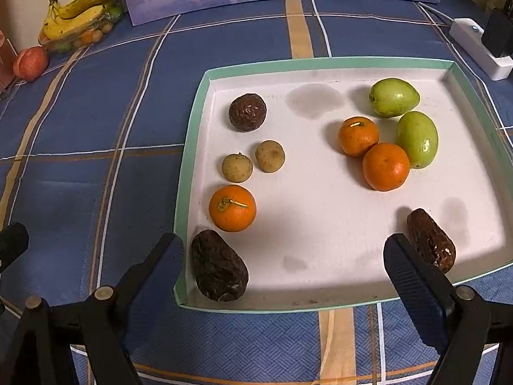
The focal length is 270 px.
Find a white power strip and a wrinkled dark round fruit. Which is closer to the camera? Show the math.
White power strip: pixel (465, 31), depth ≈ 31.2 cm
Wrinkled dark round fruit: pixel (247, 111), depth ≈ 24.2 cm
Compare the depths: 24.2 < 31.2
Answer: wrinkled dark round fruit
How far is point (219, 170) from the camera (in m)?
0.243
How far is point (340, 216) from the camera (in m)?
0.212
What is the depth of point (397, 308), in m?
0.171
